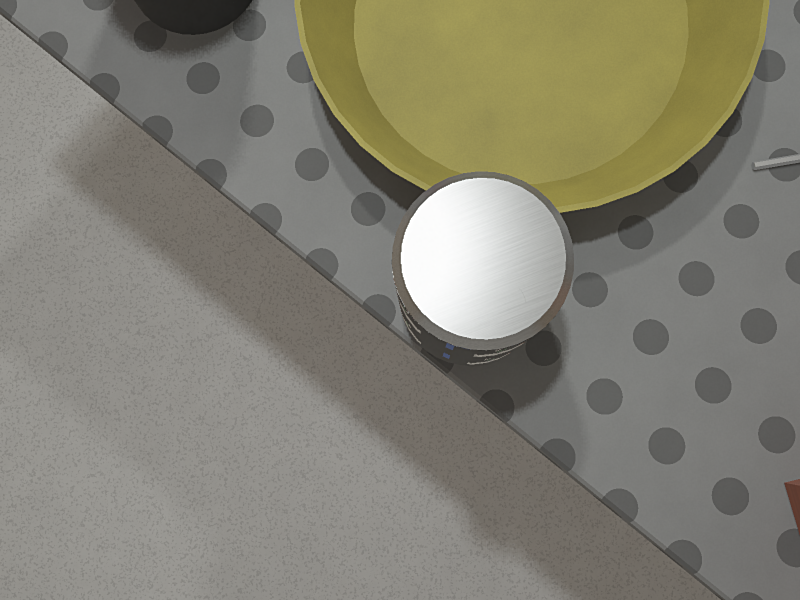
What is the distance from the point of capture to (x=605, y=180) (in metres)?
0.413

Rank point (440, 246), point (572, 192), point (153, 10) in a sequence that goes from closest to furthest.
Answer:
1. point (440, 246)
2. point (572, 192)
3. point (153, 10)

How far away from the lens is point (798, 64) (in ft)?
1.458

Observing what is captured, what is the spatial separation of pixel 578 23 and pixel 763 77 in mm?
106

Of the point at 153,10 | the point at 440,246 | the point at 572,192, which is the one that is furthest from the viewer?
the point at 153,10

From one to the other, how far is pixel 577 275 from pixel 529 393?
0.225 feet

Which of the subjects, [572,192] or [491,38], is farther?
[491,38]

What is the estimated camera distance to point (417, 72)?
44.6cm

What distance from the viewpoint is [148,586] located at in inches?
48.09

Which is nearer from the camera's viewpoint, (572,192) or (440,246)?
(440,246)

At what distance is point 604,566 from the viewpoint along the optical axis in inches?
47.47

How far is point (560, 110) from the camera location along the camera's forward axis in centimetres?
44.1

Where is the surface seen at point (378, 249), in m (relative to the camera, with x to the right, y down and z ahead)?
(-0.012, -0.027, 0.437)

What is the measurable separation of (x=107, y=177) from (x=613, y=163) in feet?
3.519

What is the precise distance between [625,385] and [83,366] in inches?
41.45

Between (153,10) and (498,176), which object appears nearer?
(498,176)

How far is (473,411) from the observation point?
124.4 centimetres

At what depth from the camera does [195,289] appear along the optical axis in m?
1.284

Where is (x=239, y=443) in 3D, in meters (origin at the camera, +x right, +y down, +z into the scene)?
(-0.249, 0.223, 1.248)

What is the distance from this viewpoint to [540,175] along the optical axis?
17.15 inches

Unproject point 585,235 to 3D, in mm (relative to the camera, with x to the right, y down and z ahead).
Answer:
(100, -35, 434)

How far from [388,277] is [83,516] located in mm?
999
